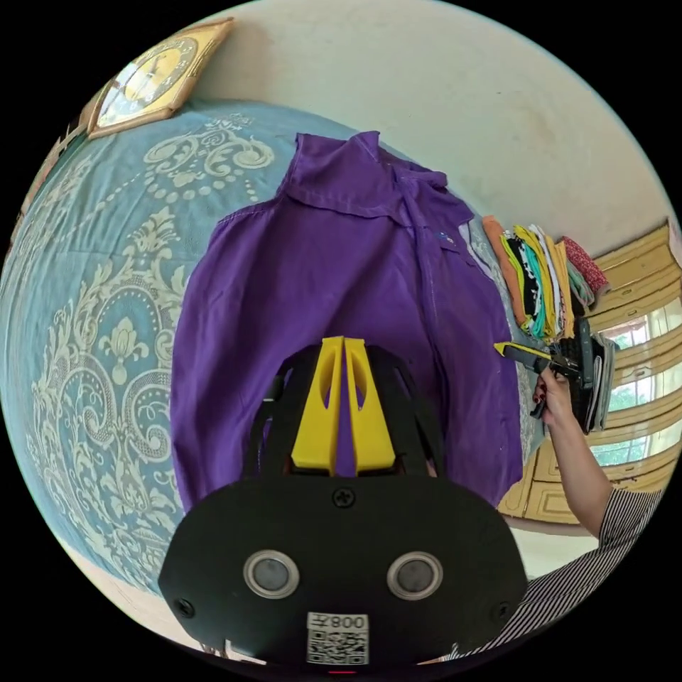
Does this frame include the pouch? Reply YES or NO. NO
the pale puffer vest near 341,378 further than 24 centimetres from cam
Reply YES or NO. not in the image
Is the purple vest near 320,270 more in the foreground than pixel 521,329? Reply YES or NO. YES
camera to pixel 396,424 longer than camera to pixel 354,328? Reply YES or NO. NO
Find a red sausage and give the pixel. no red sausage in this image
